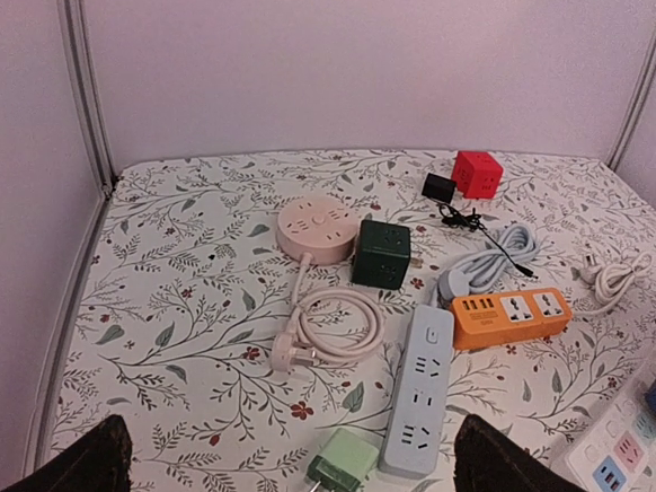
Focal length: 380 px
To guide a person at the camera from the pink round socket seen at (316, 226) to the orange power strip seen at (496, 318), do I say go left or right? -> right
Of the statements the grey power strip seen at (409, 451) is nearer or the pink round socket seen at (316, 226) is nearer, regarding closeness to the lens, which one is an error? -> the pink round socket is nearer
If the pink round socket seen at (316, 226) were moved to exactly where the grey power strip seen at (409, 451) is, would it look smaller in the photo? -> no
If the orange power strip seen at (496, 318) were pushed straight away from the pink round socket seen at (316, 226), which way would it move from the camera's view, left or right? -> right
